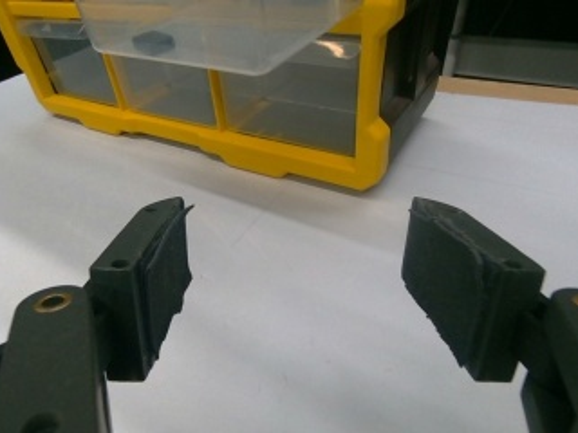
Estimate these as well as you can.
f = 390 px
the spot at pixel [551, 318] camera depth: 6.9 centimetres
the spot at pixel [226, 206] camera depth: 28.3 centimetres
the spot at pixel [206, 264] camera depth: 24.0 centimetres
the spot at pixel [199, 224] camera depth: 26.8 centimetres
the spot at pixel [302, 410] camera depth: 17.0 centimetres
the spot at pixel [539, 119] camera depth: 35.0 centimetres
